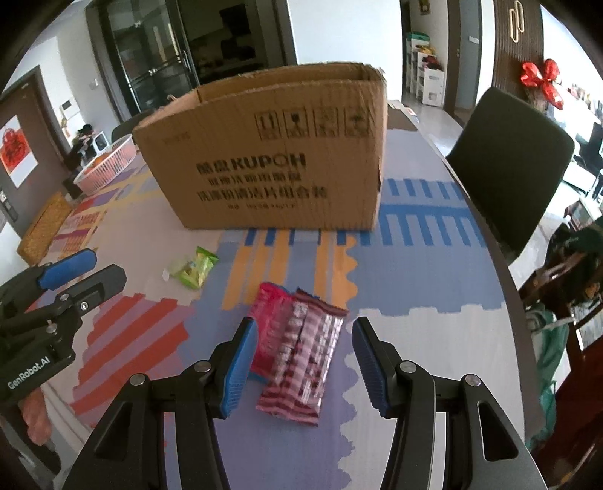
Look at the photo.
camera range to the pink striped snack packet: 152 mm.
